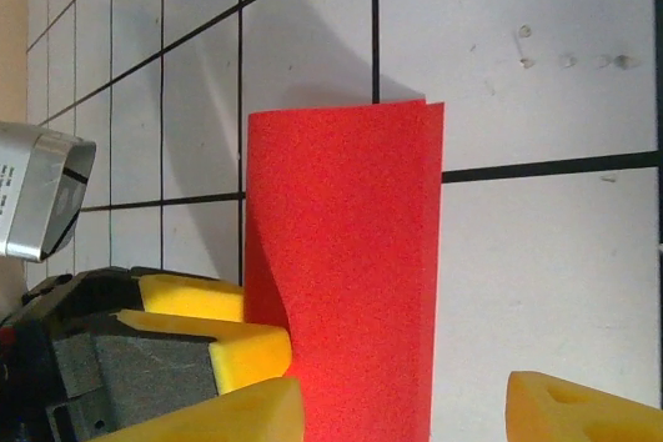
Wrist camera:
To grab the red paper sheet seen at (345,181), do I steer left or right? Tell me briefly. Left, no doubt.
